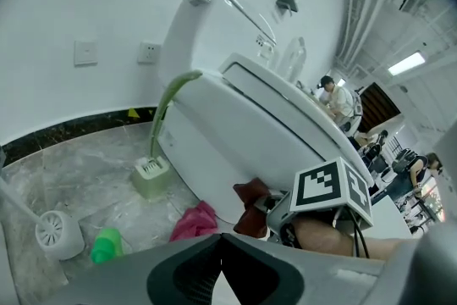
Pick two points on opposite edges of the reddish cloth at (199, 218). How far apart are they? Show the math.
Real span ≈ 13.8 cm
Edge pixels: (176, 224), (215, 215)
Apparent span = √((215 − 176)² + (224 − 215)²) = 40 px
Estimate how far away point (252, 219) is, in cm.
25.3
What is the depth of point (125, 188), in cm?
38.0
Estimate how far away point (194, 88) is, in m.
0.262
